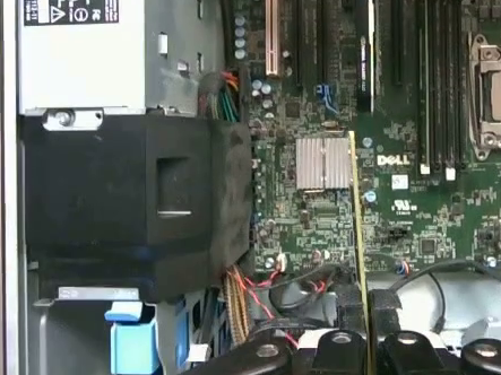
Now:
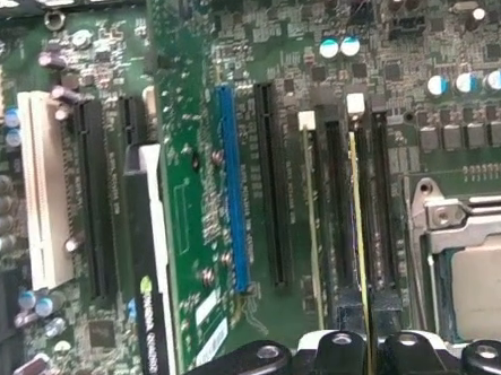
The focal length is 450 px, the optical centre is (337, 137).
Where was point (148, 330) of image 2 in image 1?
[362, 61]
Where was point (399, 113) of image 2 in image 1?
out of view
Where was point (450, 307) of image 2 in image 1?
[489, 103]
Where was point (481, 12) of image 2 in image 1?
out of view
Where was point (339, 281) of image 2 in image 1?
[429, 86]
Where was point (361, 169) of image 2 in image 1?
[445, 27]
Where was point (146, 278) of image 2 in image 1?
[363, 38]
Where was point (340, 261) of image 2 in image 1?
[430, 75]
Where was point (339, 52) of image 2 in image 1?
out of view
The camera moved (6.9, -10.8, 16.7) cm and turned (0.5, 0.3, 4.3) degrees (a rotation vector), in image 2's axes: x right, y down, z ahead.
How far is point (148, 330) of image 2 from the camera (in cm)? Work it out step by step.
Same point in image 1: (362, 61)
Lens distortion: small
Without the rotation = (362, 61) rotated by (-0.5, -0.3, -4.3) degrees = (354, 63)
Shift in y = 63 - 330 = -267 px
Pixels from centre = 63 - 137 = -74 px
Depth = (focal length · move down - pixels from centre · move ahead) / shift = (450 · (-10.8) - (-74) · 16.7) / (-267) = (-4860 - (-1235.8)) / (-267) = -3624.2 / (-267) = 13.6 cm
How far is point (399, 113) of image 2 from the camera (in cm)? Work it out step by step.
Same point in image 1: out of view, so can't triangulate
Depth ≈ 20.2 cm
